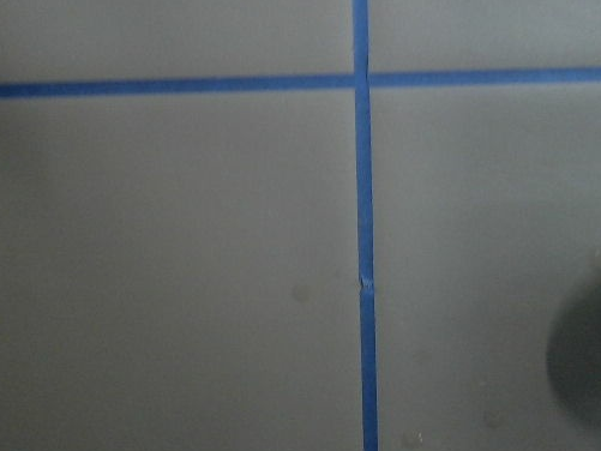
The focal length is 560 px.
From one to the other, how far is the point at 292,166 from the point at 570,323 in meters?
0.212

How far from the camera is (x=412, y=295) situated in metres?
0.367

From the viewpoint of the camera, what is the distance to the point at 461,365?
0.371 m

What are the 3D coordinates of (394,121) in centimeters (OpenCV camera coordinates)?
(6.0, -6.7, 36.0)

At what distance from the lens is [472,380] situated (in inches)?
14.63

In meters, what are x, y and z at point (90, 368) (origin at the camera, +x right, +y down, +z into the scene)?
(-0.138, 0.094, 0.365)

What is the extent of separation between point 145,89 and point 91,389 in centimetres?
19.9

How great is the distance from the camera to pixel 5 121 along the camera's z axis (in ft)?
1.163

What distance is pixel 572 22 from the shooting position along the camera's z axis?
14.13 inches

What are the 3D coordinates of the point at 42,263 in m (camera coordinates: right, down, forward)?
(-0.167, 0.024, 0.360)

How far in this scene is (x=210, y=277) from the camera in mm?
364

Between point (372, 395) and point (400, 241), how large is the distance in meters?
0.104

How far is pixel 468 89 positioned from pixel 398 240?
0.350 feet

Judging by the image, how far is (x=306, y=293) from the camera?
0.366 m

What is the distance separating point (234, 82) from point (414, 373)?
0.224m

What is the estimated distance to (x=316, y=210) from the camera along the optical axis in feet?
1.189

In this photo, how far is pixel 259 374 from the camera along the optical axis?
0.368 m

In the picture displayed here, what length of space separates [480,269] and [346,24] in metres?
0.180
